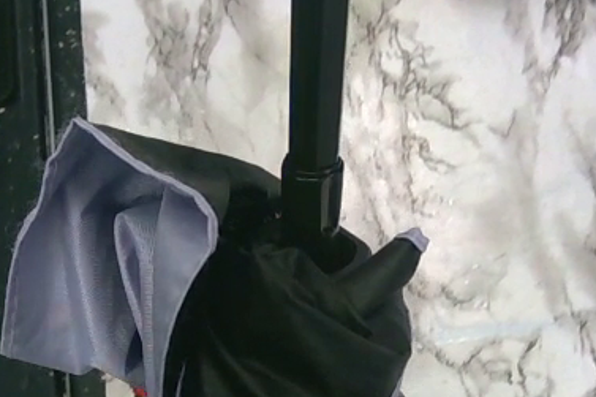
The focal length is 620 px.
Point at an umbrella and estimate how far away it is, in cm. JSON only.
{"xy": [187, 274], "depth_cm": 8.3}
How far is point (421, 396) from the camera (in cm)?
34.3
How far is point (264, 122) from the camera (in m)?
0.377
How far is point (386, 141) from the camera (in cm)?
36.7
